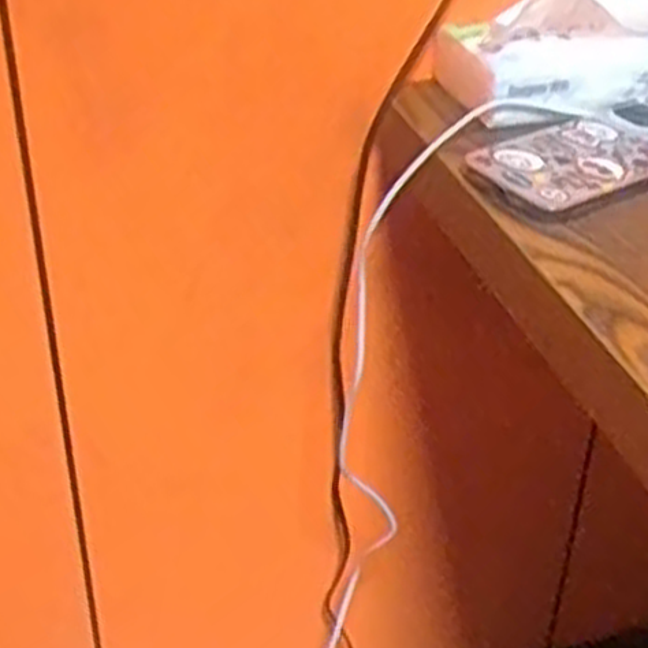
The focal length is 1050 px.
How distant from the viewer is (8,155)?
52.3 centimetres

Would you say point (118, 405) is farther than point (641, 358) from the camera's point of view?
Yes

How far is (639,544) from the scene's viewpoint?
96.6 cm

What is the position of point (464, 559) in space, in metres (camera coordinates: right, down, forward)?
(0.119, 0.200, 0.900)

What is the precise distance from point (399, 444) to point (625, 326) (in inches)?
14.97

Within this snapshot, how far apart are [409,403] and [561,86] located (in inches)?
11.37

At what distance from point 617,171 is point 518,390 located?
30.2 centimetres

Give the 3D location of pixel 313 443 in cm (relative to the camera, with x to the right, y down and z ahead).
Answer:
(-0.8, 9.6, 85.0)

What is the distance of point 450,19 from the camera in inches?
23.44

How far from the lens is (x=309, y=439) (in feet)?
2.783

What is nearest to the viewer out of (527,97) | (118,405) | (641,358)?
(641,358)

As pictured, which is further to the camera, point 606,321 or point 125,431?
point 125,431

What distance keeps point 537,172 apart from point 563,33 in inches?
4.10

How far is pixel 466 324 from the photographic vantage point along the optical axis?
732mm

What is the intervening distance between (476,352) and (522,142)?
243mm

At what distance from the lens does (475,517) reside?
2.867ft

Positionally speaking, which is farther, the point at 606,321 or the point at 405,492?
the point at 405,492

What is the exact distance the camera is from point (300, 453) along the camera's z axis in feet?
2.799

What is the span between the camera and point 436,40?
58.6 cm

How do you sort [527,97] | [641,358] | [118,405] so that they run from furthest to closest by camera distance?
[118,405] > [527,97] > [641,358]

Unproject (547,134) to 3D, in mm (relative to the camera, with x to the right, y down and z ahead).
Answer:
(119, -101, 547)

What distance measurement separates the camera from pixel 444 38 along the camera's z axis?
22.88 inches

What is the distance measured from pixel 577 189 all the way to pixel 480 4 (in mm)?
155
